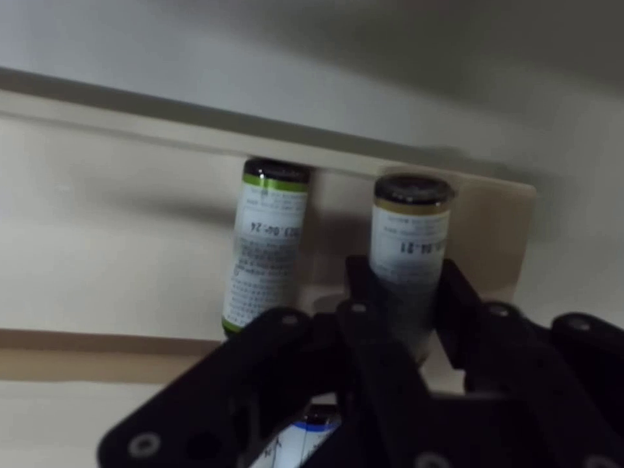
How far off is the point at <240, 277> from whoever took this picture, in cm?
16.6 cm
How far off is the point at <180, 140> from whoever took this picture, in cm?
14.8 cm
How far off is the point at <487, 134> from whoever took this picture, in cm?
20.1 cm
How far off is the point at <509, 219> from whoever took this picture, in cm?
18.1 cm
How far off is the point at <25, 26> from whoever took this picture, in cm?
15.1 cm
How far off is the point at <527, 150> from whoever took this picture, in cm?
20.8 cm
